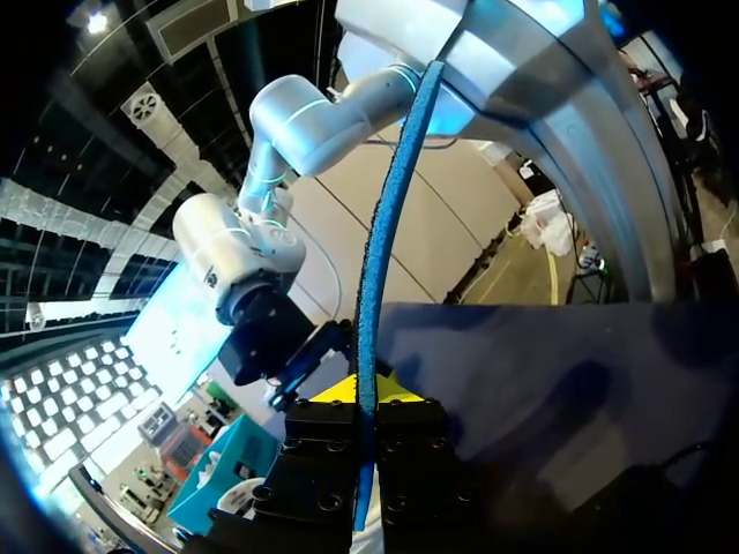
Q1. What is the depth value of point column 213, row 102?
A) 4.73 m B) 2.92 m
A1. B) 2.92 m

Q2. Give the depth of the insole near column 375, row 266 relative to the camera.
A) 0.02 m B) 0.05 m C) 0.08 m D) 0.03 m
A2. C) 0.08 m

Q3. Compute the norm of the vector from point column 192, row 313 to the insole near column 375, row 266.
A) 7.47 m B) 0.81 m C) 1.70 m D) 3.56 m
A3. C) 1.70 m

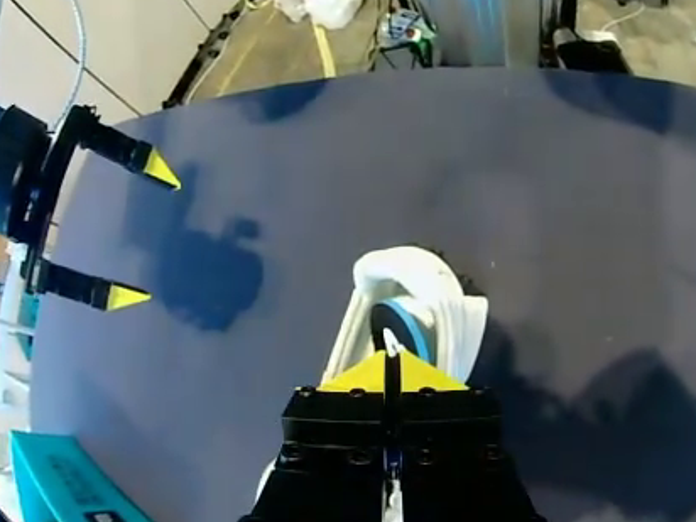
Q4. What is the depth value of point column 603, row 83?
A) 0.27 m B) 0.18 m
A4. A) 0.27 m

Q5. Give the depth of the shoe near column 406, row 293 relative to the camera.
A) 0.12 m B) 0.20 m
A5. B) 0.20 m

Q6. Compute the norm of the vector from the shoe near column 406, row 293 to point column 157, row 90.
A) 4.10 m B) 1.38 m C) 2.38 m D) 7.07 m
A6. C) 2.38 m

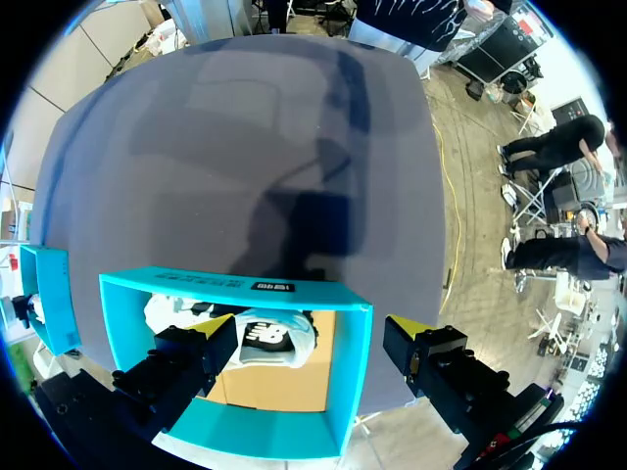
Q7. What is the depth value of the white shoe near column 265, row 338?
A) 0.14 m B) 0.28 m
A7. B) 0.28 m

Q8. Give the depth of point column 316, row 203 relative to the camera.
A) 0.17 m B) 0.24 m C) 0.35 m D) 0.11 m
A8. C) 0.35 m

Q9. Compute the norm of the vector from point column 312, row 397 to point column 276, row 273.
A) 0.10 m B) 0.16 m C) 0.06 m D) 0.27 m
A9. D) 0.27 m

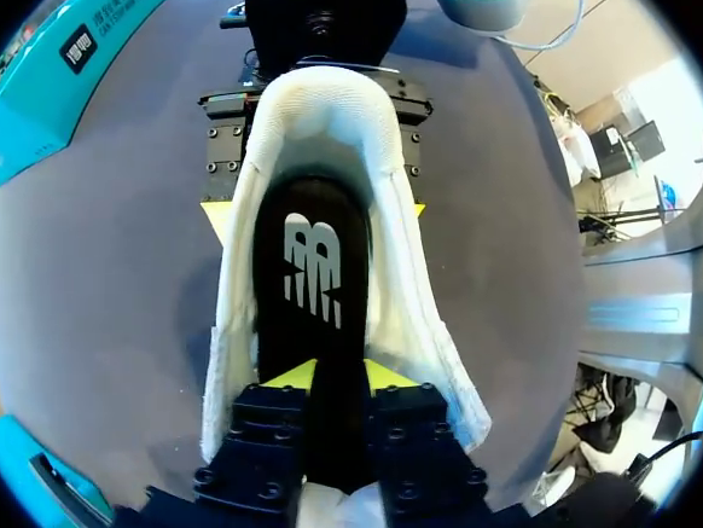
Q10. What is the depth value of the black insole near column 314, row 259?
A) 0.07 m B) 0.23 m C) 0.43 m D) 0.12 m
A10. D) 0.12 m

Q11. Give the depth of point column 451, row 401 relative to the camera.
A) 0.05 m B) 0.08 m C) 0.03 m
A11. B) 0.08 m

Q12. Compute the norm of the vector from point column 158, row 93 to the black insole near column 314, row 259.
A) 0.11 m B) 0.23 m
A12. B) 0.23 m

